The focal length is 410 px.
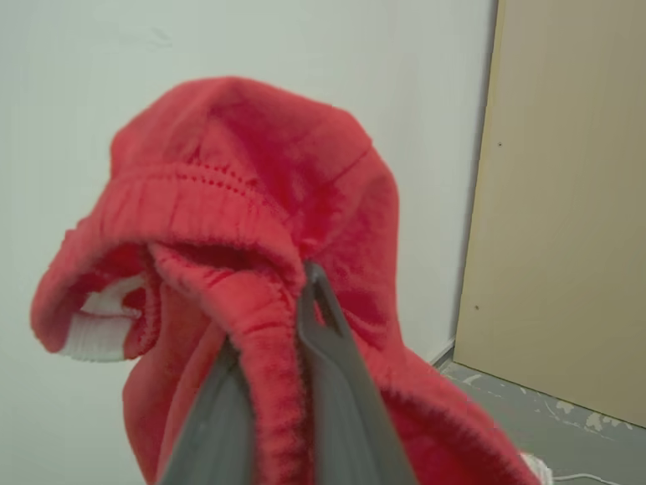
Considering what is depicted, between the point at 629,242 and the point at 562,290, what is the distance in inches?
7.11

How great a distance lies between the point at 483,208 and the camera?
45.89 inches

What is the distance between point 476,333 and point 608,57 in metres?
0.748

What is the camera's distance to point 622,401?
1056mm

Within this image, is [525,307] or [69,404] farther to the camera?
[525,307]

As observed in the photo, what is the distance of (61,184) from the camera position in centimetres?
38.6

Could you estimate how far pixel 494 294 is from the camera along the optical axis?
119.0cm

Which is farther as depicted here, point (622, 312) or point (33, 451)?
point (622, 312)

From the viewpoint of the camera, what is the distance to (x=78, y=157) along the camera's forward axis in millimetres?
393

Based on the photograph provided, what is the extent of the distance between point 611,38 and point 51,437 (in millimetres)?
1244

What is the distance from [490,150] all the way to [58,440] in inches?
44.34

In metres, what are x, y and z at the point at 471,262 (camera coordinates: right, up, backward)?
(0.418, -0.059, -1.205)

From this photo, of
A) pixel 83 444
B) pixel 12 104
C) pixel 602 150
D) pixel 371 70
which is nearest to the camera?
pixel 12 104

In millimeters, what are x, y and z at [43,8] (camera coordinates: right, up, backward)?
(-247, 208, -342)

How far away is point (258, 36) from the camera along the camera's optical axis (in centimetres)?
53.0

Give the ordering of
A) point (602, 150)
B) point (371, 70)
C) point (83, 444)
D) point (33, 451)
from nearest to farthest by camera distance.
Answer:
1. point (33, 451)
2. point (83, 444)
3. point (371, 70)
4. point (602, 150)

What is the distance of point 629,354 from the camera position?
103.2 centimetres

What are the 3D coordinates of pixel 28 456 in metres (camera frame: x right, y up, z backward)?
(-0.319, -0.233, -0.394)

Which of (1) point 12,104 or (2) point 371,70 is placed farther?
(2) point 371,70

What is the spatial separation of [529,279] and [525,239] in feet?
0.345

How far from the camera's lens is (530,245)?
3.652ft

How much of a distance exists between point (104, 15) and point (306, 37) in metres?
0.297

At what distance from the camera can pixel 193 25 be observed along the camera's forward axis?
45.5cm
